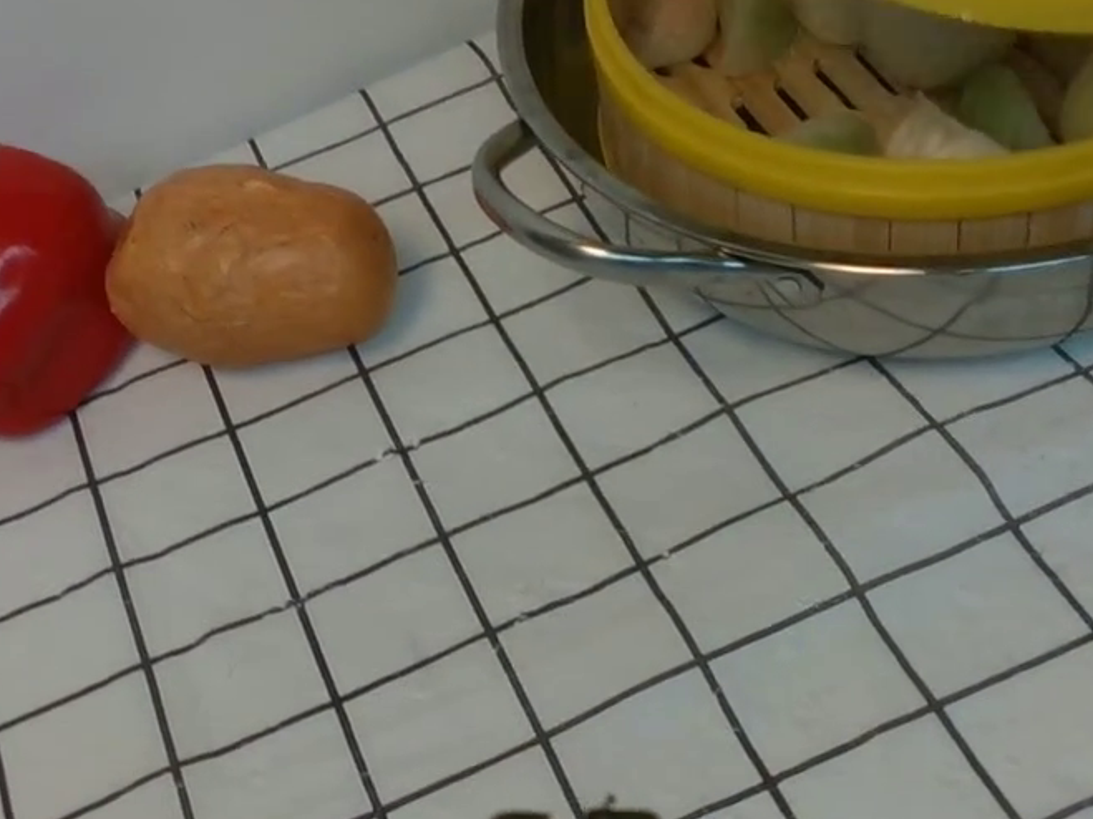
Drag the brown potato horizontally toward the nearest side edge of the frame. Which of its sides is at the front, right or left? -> Left
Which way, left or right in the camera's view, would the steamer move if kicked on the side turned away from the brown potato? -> Left
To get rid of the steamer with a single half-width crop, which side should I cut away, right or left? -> Right
